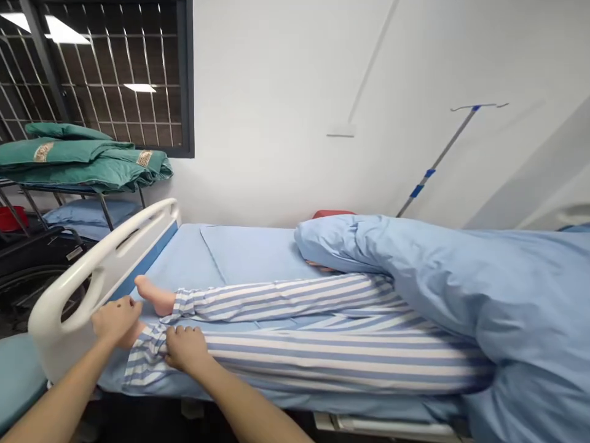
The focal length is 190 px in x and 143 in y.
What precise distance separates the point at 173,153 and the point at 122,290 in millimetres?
1193

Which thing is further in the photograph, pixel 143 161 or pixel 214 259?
pixel 143 161

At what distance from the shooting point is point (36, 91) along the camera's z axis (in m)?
0.756

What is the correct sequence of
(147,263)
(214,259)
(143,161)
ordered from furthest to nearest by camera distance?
1. (143,161)
2. (214,259)
3. (147,263)

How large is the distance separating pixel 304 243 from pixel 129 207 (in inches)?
52.19

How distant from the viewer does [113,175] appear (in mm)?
694

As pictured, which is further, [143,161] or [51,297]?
[143,161]

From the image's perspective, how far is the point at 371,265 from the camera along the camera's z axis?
76.5 centimetres

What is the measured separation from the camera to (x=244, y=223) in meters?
1.667

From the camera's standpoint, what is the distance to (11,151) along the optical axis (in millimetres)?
535

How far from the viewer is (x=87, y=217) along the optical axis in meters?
0.904

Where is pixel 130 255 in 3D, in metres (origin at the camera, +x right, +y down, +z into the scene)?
(-0.487, 0.143, 0.455)

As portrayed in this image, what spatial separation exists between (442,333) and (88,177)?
141.8 cm

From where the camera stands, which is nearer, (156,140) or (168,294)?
(168,294)

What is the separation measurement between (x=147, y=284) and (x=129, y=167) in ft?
2.882

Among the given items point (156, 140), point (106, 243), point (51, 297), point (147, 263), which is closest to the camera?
point (51, 297)

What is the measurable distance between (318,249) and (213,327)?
51.2cm

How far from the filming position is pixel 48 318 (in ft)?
0.692

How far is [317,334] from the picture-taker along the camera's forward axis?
1.682 ft

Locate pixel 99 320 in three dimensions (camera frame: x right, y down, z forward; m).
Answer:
(-0.360, 0.257, 0.260)

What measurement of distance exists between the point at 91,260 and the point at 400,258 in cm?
77.7

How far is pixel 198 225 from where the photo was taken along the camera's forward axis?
1.021m

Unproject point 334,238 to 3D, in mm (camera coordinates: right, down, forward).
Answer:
(128, 79, 796)
